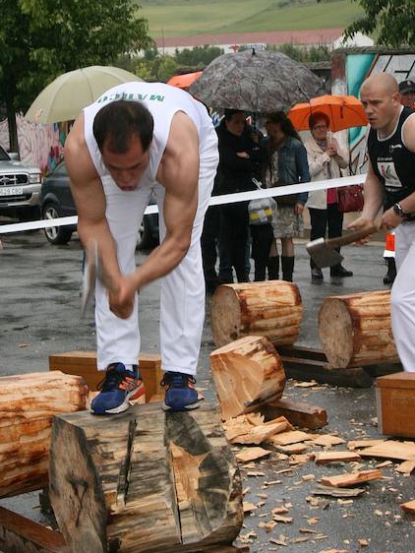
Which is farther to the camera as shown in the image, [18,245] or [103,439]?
[18,245]

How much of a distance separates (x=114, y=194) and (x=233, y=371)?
249 cm

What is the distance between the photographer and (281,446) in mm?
6710

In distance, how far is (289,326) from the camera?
29.8 ft

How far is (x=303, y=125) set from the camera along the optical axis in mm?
16237

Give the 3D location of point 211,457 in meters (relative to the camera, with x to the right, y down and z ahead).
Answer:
(0.02, 0.74, 4.85)

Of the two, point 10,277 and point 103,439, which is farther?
point 10,277

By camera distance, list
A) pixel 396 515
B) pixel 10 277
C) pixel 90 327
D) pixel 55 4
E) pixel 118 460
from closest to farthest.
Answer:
pixel 118 460
pixel 396 515
pixel 90 327
pixel 10 277
pixel 55 4

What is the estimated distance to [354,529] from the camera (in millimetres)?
5324

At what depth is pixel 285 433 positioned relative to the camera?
22.8ft

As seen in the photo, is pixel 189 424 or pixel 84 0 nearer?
pixel 189 424

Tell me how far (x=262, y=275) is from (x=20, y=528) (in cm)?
755

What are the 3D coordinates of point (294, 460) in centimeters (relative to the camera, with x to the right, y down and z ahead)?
(47, 100, 647)

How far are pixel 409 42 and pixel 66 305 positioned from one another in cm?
1025

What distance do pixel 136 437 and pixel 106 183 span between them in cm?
110

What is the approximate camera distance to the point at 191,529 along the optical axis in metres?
4.71

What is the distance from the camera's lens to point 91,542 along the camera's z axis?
462 centimetres

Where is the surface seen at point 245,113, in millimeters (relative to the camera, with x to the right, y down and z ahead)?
(399, -1709, 12263)

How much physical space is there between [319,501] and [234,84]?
22.6 feet

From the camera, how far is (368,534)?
5.25 meters

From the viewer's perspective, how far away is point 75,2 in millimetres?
29995

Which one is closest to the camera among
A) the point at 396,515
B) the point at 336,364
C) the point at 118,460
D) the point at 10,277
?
the point at 118,460

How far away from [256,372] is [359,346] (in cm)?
139
